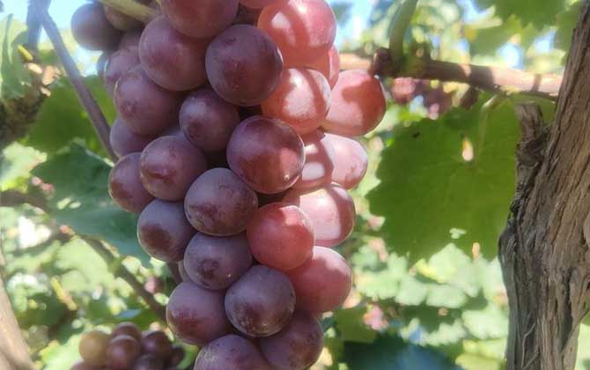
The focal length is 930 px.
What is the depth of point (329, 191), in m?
0.300
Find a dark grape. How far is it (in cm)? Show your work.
Location: (244, 65)
Opposite edges: (231, 27), (257, 104)
Span in pixels = √((257 - 231)² + (104 - 27)²) = 81 px
Actual span ≈ 2.4 cm
Distance = focal length · actual span / span in pixels = 930 · 2.4 / 81 = 27.6 cm
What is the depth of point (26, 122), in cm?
44.3
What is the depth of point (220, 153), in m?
0.291
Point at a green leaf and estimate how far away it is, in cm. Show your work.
Location: (447, 181)
Opposite edges: (391, 248), (512, 107)
Span in pixels = √((512 - 391)² + (248 - 107)²) = 186 px
Actual span ≈ 7.9 cm
Distance = focal length · actual span / span in pixels = 930 · 7.9 / 186 = 39.5 cm
